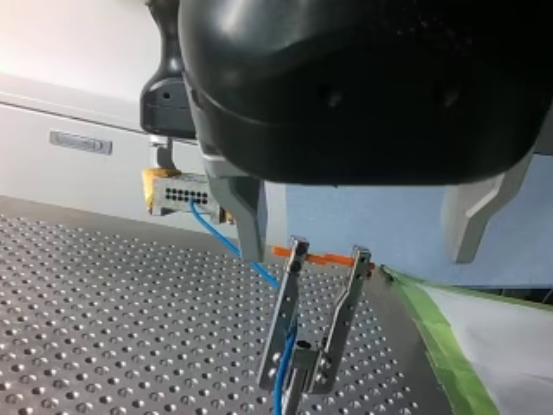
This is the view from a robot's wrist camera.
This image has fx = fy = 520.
Need to know how much deeper the spot at pixel (156, 208) is than the metal clip located at (305, 362). Reply in plain English.
Something like 13.3 cm.
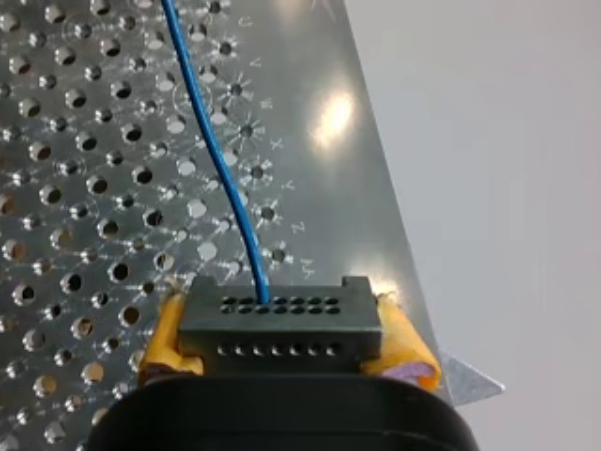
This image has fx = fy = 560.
Need to know how much deeper the spot at pixel (429, 126) is than the spot at pixel (68, 151). Reply in plain English.
Something like 4.4 cm.
